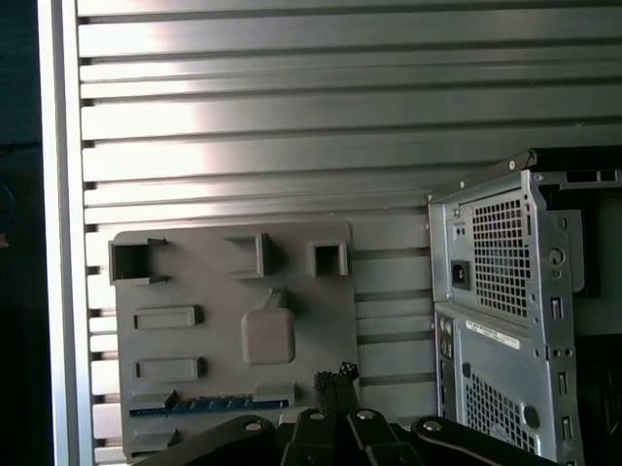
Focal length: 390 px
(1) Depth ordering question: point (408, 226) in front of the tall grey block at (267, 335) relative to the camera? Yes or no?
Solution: No.
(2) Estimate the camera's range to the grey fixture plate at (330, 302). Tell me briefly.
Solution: Estimated at 35.4 cm.
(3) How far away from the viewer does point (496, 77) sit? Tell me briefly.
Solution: Around 37.0 cm.
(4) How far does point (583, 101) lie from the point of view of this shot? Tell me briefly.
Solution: Approximately 37.2 cm.
